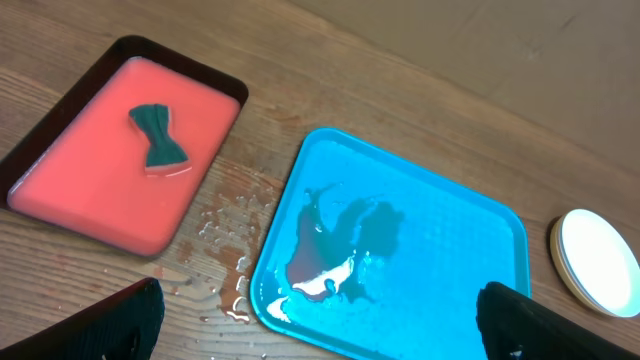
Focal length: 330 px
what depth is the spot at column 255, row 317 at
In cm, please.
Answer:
That's 37.7 centimetres.
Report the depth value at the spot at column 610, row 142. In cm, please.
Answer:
72.3 centimetres.
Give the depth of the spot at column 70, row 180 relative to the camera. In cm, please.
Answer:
Maybe 36.9 centimetres.
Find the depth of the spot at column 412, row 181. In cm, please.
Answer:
Close to 53.4 centimetres.
